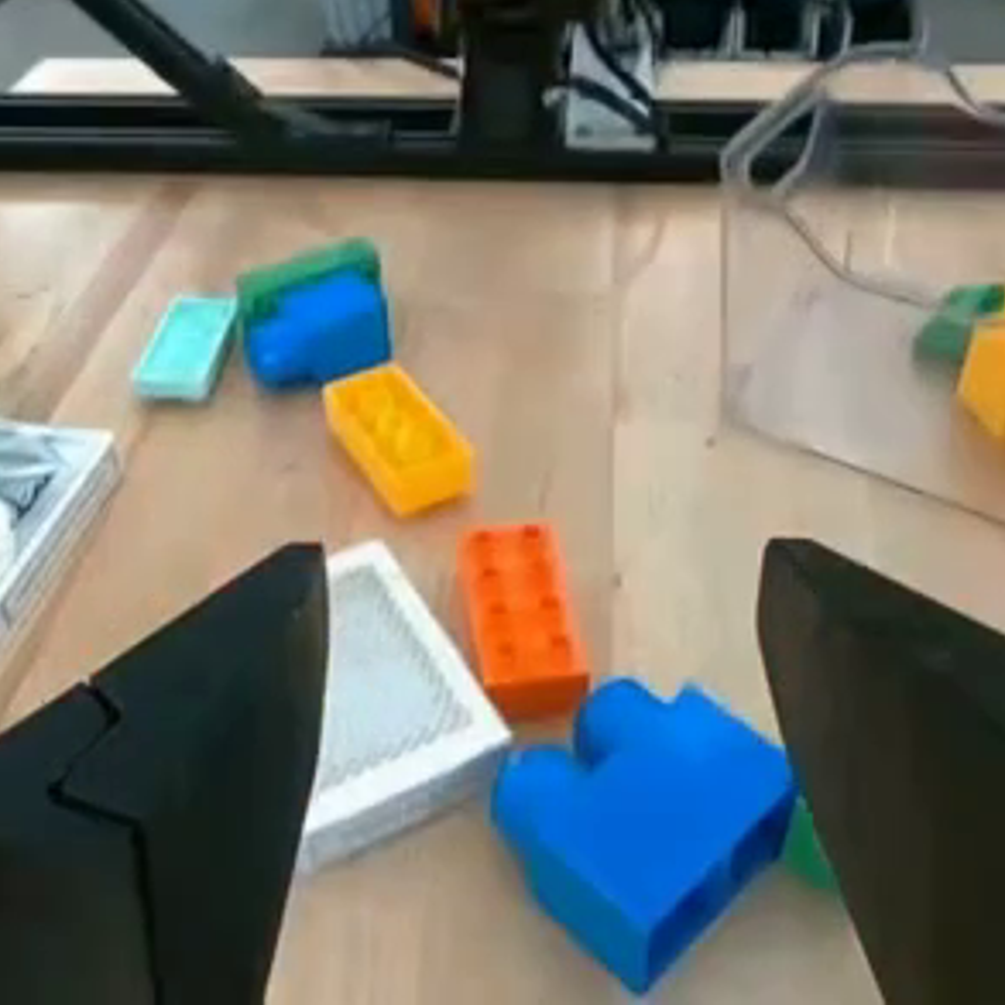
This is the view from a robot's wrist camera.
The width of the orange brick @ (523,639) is 3.1 cm.
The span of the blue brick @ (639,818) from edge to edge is 6.9 cm.
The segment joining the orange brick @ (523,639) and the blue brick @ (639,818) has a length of 7.4 cm.
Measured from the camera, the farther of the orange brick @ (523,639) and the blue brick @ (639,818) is the orange brick.
